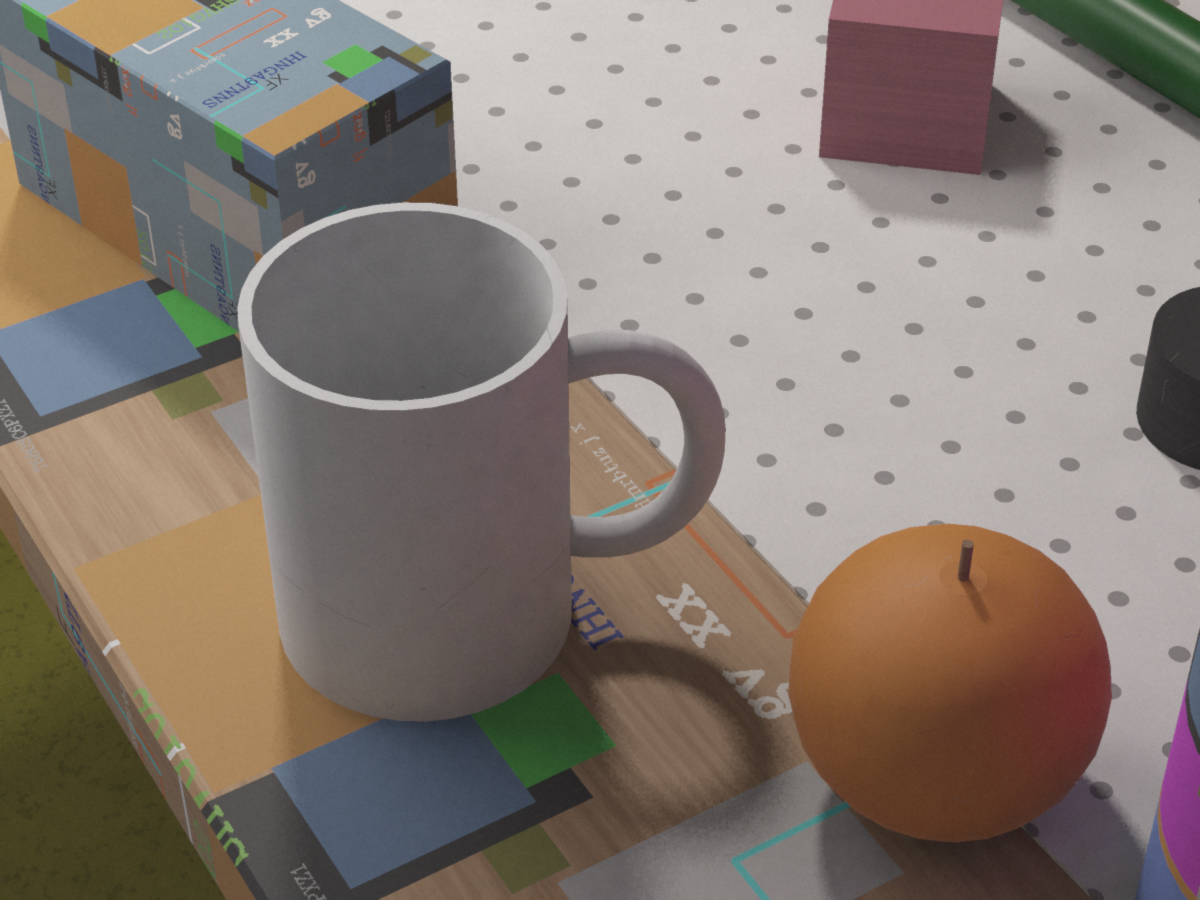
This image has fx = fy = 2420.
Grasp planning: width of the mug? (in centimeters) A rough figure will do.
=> 11 cm
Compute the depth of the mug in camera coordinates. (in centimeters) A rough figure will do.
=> 52 cm
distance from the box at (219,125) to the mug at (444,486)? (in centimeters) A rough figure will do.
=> 15 cm
